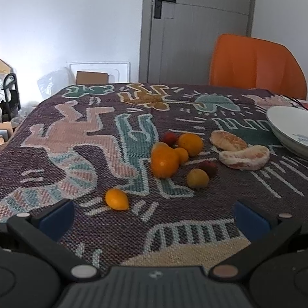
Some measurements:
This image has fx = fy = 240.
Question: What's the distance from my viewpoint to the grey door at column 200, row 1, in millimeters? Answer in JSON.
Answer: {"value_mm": 1555}

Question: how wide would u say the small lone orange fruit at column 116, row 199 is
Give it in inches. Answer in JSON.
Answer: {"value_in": 1.0}

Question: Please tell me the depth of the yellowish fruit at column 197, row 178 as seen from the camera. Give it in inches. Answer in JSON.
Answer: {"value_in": 11.4}

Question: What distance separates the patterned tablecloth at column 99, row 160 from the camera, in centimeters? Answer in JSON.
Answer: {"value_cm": 33.3}

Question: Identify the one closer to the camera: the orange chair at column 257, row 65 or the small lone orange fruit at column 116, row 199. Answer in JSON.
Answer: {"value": "small lone orange fruit"}

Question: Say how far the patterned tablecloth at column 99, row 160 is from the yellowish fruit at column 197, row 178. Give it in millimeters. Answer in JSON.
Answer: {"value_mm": 137}

